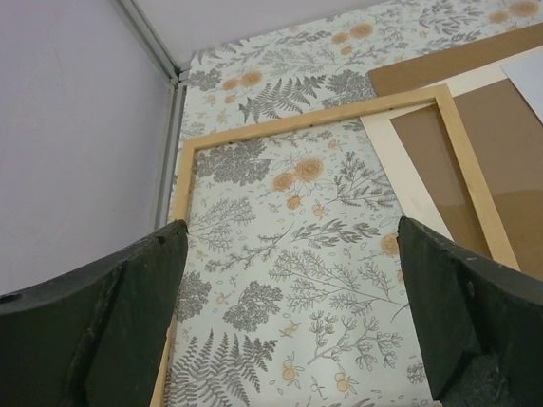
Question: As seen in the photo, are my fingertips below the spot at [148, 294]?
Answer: no

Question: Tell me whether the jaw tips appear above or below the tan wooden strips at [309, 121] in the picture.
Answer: below

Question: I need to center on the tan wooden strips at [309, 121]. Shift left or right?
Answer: right

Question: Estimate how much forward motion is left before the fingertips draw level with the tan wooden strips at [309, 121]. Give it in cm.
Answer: 34.6 centimeters

